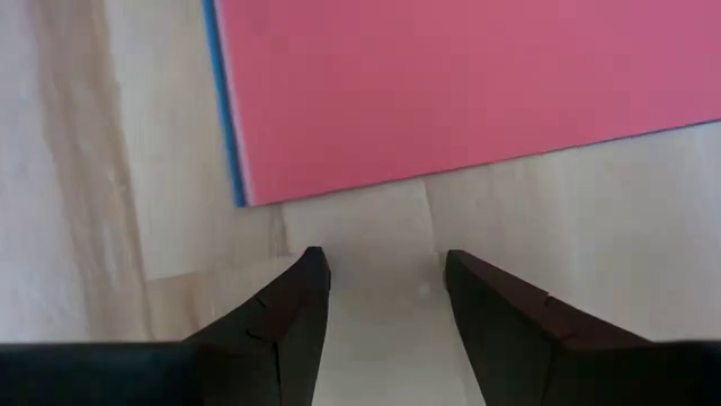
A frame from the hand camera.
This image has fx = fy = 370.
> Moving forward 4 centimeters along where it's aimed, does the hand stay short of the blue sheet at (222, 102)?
No
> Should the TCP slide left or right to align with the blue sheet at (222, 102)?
Left
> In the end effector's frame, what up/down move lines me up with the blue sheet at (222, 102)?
Up by 4.5 centimeters
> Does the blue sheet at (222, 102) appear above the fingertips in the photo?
Yes
